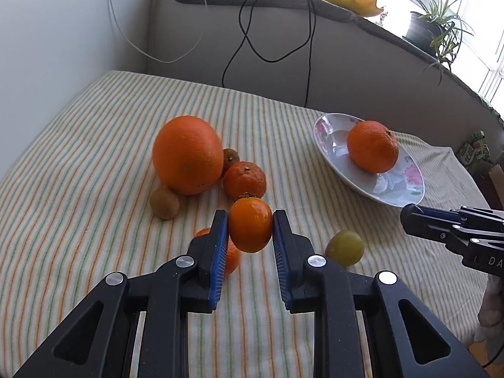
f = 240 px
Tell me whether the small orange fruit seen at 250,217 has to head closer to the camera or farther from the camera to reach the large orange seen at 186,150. Farther
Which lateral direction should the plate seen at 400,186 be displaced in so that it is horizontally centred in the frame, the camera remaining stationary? Left
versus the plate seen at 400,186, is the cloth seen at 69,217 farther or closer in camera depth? Closer
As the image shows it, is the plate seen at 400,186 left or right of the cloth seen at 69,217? Right
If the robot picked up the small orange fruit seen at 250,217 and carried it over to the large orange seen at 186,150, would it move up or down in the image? Up
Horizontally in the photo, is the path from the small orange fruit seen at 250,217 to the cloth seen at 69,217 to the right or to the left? Left
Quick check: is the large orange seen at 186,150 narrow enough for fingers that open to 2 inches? No
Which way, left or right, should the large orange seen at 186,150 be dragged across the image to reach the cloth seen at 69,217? Left
